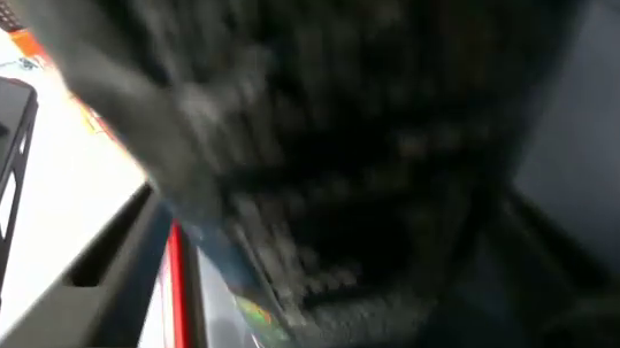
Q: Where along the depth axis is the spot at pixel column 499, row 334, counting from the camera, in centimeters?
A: about 14.5 centimeters
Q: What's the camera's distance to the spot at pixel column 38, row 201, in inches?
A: about 15.6 inches
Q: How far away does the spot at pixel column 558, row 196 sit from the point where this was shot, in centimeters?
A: about 18.3 centimeters
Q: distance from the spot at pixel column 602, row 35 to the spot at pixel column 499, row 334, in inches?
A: about 8.6 inches
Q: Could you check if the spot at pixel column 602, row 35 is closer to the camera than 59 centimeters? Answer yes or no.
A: yes
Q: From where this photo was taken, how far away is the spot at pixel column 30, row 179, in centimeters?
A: about 41.6 centimeters
